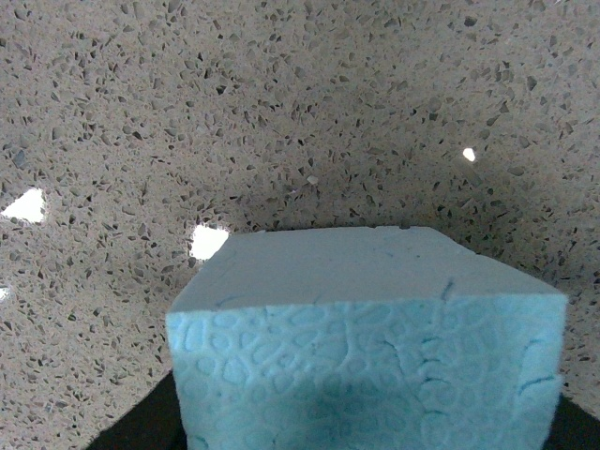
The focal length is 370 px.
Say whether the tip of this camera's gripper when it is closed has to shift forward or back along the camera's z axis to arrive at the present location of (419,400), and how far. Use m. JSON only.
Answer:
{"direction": "back", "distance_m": 0.044}

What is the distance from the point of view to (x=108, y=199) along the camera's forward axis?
114 mm

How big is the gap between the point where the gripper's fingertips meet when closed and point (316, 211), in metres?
0.030

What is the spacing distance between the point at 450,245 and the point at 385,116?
4.1 cm

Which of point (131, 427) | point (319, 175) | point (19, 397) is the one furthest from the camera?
point (19, 397)

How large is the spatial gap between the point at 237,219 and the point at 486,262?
0.069m

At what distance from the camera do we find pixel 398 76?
10.2cm

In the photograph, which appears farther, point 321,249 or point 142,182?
point 142,182

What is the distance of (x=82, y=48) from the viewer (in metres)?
0.106

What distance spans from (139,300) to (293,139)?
0.071 m

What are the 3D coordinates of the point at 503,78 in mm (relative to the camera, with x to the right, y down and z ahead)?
(55, -41, 101)

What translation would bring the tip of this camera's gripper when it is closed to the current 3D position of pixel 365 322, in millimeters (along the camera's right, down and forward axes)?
(2, -9, -45)

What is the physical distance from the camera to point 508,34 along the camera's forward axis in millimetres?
99

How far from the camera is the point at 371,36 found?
10.0 centimetres

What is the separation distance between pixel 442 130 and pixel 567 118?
0.034 metres

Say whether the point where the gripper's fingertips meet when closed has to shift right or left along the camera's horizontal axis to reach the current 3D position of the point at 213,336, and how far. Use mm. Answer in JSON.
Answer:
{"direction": "left", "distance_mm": 21}

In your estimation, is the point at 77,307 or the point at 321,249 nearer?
the point at 321,249

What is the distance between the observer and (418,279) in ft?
0.206

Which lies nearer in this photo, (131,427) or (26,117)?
(131,427)

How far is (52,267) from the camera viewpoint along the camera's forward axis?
11.9 cm

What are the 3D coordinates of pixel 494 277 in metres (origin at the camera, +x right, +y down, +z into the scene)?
(0.032, 0.008, 0.062)

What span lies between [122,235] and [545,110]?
12.9 centimetres

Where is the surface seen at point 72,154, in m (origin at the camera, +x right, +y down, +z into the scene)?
(-0.069, -0.023, 0.112)

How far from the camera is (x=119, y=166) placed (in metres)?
0.112

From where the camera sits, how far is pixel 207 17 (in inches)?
4.01

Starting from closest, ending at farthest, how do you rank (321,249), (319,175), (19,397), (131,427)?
(131,427)
(321,249)
(319,175)
(19,397)

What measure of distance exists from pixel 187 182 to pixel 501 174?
0.091 m
